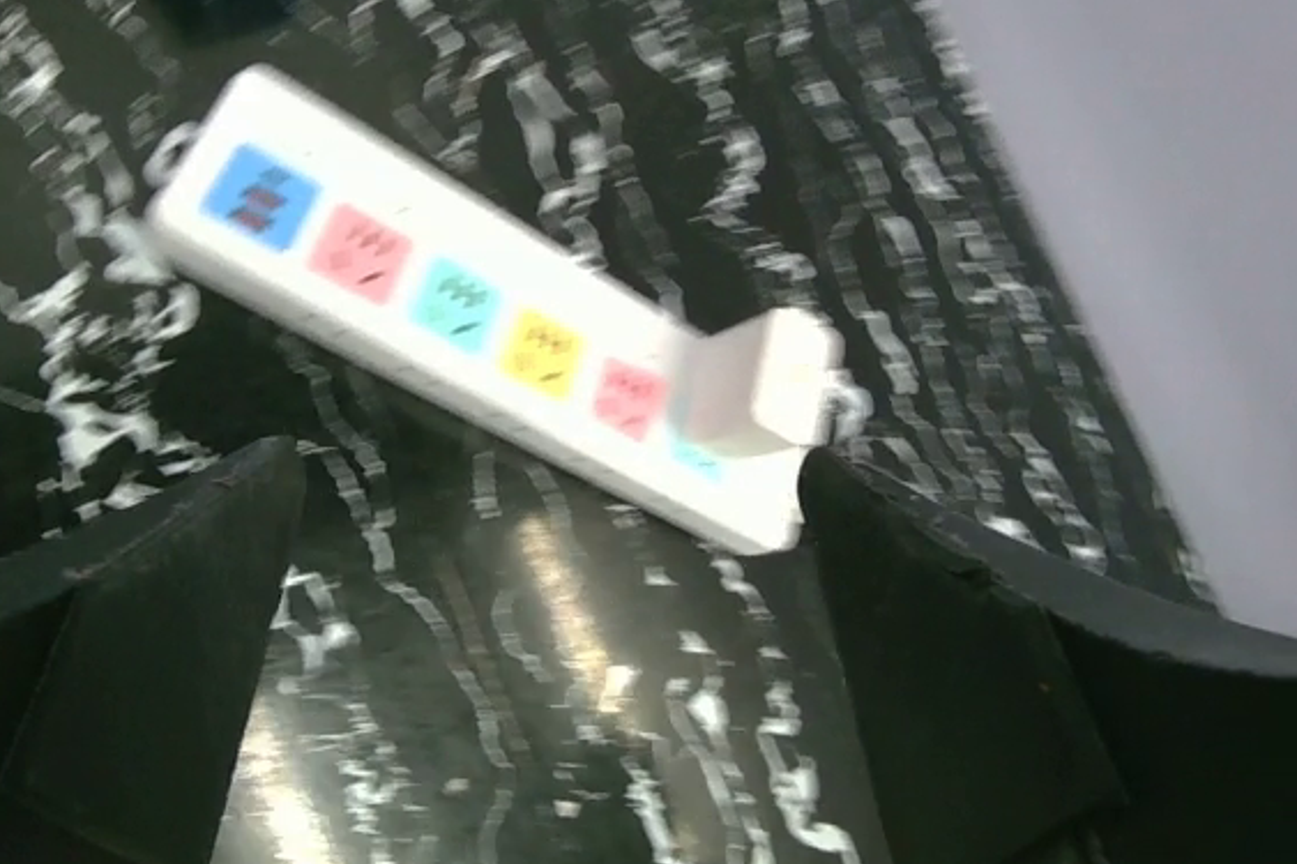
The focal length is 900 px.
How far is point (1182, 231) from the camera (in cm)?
61.9
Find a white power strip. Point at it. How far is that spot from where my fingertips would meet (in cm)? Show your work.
Where the fingertips would meet: pixel (551, 470), depth ≈ 14.9 cm
White power strip: pixel (296, 213), depth ≈ 33.8 cm
Forward = object depth − fingertip depth = 33.8 − 14.9 = 18.9 cm
Right of the fingertips ≈ -9.9 cm
Down from the fingertips ≈ -7.2 cm
Total distance = √(forward² + right² + down²) = √(18.9² + (-9.9)² + (-7.2)²) = 22.5 cm
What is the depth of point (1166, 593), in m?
0.595
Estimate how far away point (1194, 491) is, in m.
0.639
